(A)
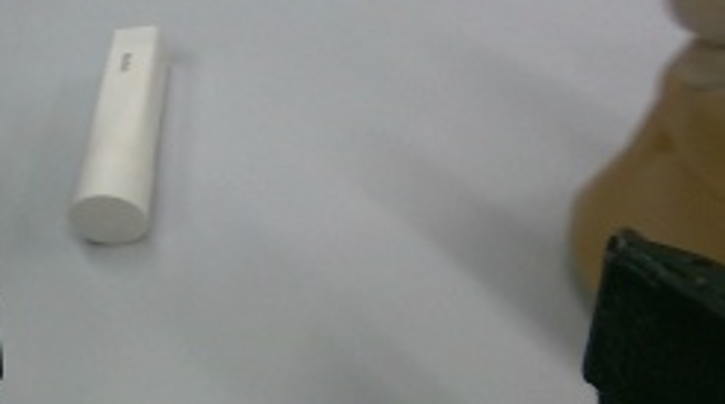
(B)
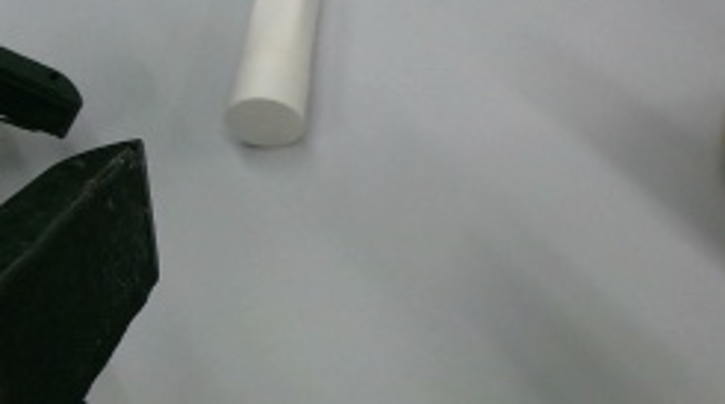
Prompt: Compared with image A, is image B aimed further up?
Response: No

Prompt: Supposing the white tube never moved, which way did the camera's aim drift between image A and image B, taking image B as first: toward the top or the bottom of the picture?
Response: The top

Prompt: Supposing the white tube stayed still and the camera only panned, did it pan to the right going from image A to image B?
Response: No

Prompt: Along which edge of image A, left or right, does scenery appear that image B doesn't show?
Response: Right

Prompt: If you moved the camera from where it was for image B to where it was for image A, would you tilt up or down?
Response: Up

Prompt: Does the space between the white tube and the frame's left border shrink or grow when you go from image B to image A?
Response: Shrink

